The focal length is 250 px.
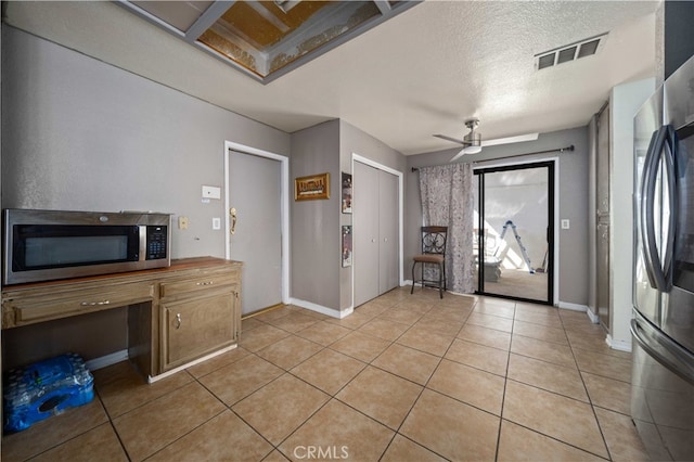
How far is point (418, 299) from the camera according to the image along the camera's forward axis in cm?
378

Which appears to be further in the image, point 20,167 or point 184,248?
point 184,248

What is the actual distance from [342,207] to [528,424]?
7.99 feet

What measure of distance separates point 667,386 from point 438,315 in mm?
2147

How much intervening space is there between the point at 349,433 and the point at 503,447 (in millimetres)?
820

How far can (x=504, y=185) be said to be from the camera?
13.0ft

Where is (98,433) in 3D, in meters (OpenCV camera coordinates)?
(-1.41, 1.15, 1.39)

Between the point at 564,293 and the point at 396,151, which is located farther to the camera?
the point at 396,151

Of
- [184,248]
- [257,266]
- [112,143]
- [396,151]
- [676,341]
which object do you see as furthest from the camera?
[396,151]

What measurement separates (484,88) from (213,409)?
3369 millimetres

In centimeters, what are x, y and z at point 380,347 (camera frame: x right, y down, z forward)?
(32, 112, 235)

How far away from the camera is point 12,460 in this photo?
48.6 inches

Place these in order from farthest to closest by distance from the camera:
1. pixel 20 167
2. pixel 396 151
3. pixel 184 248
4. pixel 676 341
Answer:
pixel 396 151 → pixel 184 248 → pixel 20 167 → pixel 676 341

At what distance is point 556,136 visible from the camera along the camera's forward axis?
3398 mm

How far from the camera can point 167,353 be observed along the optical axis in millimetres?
1876

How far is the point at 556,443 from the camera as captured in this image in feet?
4.33

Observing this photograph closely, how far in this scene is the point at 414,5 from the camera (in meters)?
1.43

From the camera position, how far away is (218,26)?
5.89 ft

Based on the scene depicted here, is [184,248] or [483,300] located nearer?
[184,248]

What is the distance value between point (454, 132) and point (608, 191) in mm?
1822

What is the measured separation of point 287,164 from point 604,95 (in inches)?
141

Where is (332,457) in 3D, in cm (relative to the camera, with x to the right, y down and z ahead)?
(-8, 116, 126)

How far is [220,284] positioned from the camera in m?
2.16
